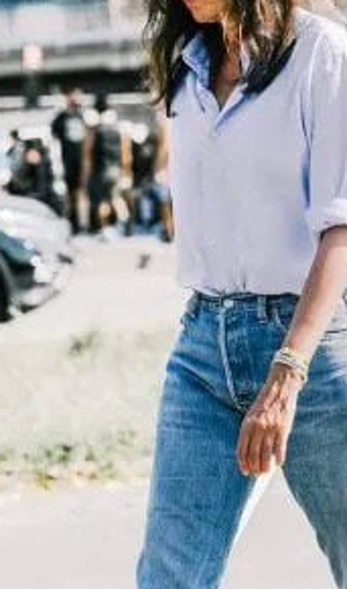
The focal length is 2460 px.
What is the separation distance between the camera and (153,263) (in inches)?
982

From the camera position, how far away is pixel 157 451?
13.1 ft

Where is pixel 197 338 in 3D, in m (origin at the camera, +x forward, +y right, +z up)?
(3.99, 0.04, -0.07)

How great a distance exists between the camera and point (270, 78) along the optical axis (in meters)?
3.88

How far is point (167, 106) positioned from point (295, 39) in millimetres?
298

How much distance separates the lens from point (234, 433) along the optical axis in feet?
13.0

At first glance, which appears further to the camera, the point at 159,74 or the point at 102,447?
the point at 102,447

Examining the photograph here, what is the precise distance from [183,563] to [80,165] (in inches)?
978

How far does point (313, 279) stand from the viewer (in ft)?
12.6

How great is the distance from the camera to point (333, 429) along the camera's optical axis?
12.9 ft

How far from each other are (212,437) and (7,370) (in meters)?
6.37

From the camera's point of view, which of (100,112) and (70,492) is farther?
(100,112)

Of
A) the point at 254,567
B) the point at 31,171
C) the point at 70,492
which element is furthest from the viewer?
the point at 31,171

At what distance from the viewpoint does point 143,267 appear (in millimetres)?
24598

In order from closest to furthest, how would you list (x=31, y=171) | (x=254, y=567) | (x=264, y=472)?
(x=264, y=472) → (x=254, y=567) → (x=31, y=171)

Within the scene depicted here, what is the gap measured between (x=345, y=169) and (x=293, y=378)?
334mm

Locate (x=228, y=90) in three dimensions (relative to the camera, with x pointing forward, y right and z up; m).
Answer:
(3.97, 0.09, 0.33)

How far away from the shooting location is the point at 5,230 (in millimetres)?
17070

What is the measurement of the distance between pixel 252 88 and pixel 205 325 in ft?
1.28

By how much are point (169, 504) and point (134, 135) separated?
27.8 m

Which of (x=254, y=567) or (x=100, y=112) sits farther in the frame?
(x=100, y=112)

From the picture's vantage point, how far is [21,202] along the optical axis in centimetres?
1781

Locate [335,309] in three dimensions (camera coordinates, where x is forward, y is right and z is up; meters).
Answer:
(3.92, 0.26, -0.02)
